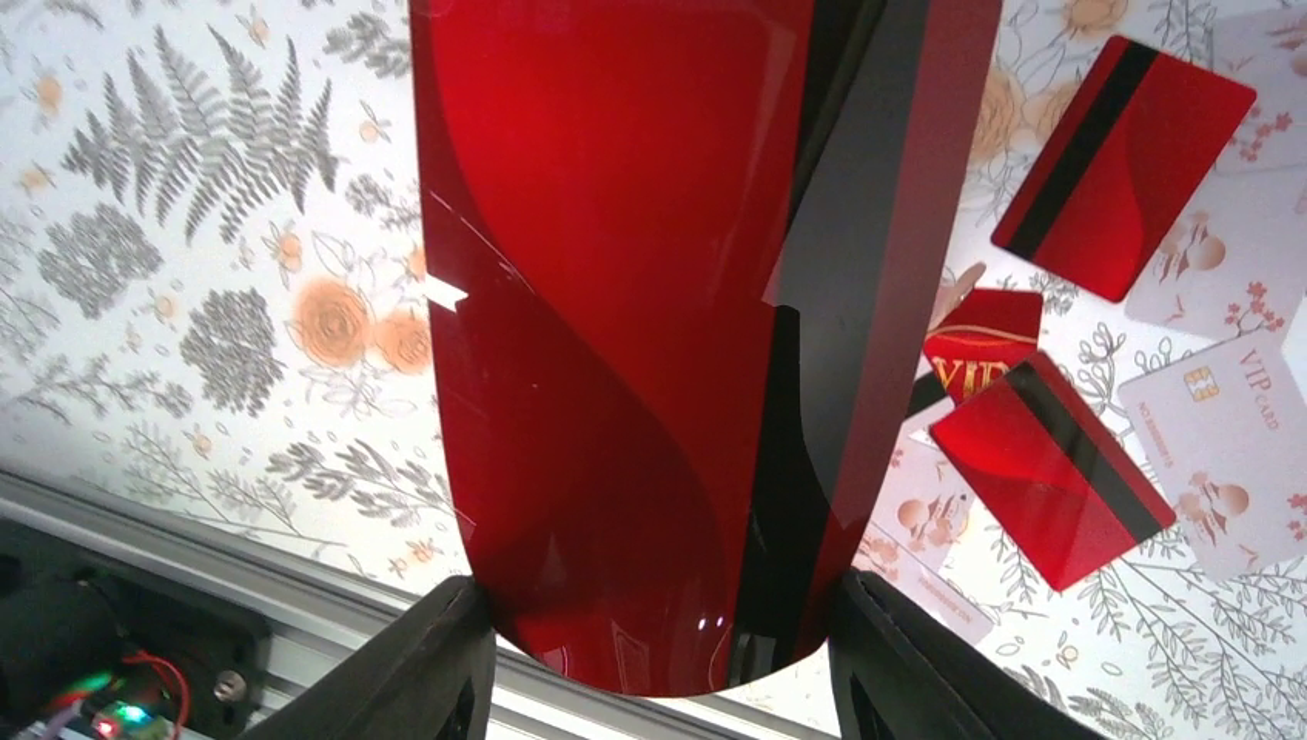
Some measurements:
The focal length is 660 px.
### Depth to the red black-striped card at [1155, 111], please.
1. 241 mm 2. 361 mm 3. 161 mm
1

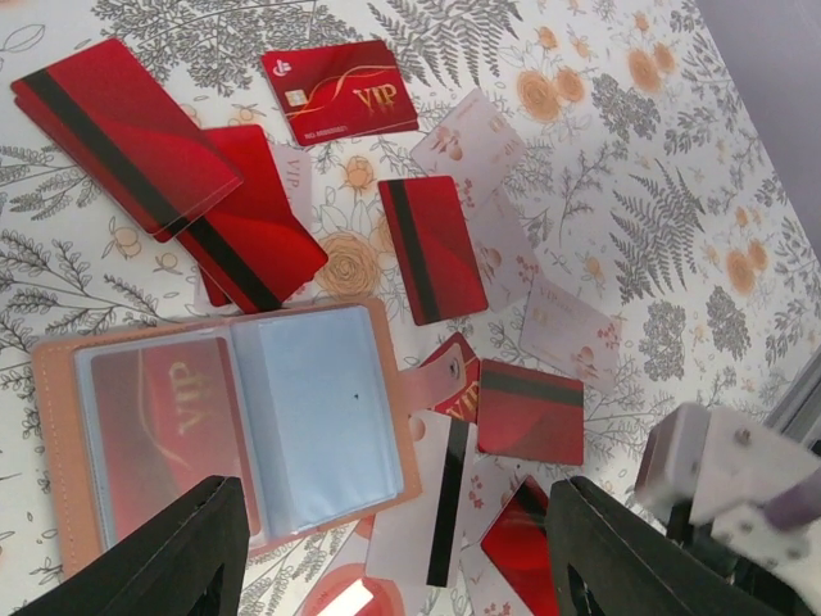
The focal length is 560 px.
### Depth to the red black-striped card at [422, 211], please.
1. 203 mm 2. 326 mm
2

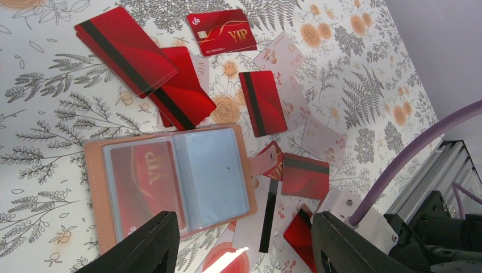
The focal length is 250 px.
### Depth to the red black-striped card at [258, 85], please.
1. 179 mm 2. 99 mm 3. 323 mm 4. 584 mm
3

